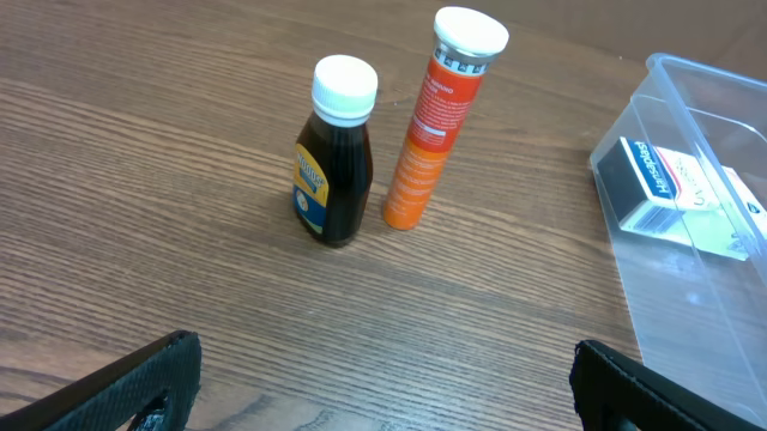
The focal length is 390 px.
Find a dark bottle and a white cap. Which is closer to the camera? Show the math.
Dark bottle: at (333, 161), depth ≈ 19.9 cm
White cap: at (344, 87), depth ≈ 17.2 cm
Depths: 17.2 < 19.9
Closer to the camera: white cap
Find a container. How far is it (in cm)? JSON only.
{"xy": [690, 261], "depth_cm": 22.2}
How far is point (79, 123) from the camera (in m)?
0.27
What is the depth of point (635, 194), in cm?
28.1
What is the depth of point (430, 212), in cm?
28.8
